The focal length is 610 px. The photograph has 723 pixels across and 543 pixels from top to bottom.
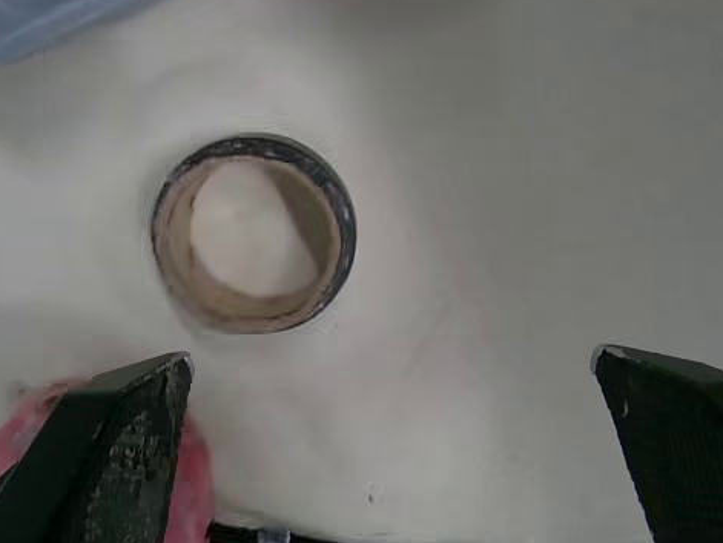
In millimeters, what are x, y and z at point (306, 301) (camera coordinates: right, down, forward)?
(-12, 7, 127)

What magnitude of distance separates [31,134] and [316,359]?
0.074 meters

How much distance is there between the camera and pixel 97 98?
115mm

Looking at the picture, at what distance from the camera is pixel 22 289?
0.132 metres

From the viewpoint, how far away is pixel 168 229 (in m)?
0.119

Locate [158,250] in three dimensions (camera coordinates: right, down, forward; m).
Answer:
(-0.041, -0.004, 0.121)

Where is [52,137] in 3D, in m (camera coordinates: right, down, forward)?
(-0.061, -0.027, 0.119)

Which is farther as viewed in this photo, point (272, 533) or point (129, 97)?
point (272, 533)

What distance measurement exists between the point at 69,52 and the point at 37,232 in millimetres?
39

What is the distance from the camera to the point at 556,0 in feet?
0.340

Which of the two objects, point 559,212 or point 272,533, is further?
point 272,533

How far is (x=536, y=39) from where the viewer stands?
0.347 ft

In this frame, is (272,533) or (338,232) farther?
(272,533)

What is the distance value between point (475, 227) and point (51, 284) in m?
0.092

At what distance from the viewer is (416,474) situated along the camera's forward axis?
5.61 inches

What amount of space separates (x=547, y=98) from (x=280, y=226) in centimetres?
5.5

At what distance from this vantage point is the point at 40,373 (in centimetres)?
13.9

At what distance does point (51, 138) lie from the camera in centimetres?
11.9

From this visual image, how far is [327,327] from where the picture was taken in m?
0.130

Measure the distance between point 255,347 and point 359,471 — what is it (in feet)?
0.134

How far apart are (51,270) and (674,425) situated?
122 mm
